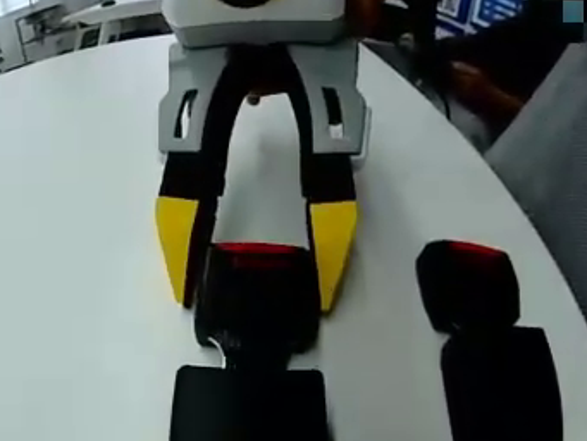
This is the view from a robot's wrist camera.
What distance separates pixel (176, 21) from the camera?
A) 147 mm B) 84 mm C) 48 mm
A) 147 mm
How much distance separates the camera from pixel (290, 164)?
A) 401 mm B) 604 mm C) 177 mm D) 266 mm
D) 266 mm
Give the depth of pixel (186, 161) relative to the camera.
A) 161 mm B) 330 mm
A) 161 mm
what depth is pixel (396, 243) at
A) 371 mm B) 122 mm C) 647 mm D) 213 mm
D) 213 mm
Camera-to-pixel (408, 298) range?
A) 385 mm B) 182 mm C) 813 mm
B) 182 mm
how far apart pixel (408, 298) and pixel (176, 21)
A) 178 mm B) 80 mm C) 265 mm D) 119 mm
A) 178 mm
What depth does the camera see pixel (97, 386) at?
A) 128 mm B) 80 mm
A) 128 mm
From where this photo was taken, how far away is pixel (114, 43)?
A) 624 mm B) 287 mm C) 132 mm
A) 624 mm
